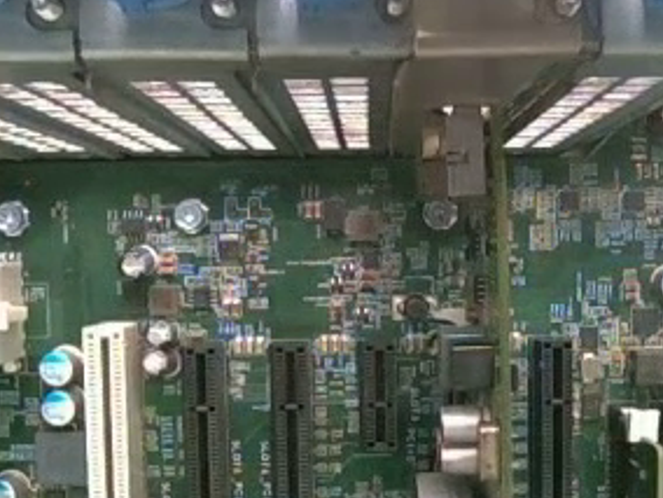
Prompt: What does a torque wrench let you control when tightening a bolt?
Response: How much turning force is applied

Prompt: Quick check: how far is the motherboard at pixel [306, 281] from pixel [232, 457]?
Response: around 4.5 cm

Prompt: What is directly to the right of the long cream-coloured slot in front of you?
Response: Two small round capacitors and a long black slot are to its right.

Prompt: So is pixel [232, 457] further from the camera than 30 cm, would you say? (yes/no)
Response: no

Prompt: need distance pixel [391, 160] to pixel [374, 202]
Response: around 1.1 cm

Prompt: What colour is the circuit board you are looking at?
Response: Green

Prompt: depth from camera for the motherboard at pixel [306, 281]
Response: around 21.9 cm

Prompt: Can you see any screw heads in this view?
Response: Yes, several

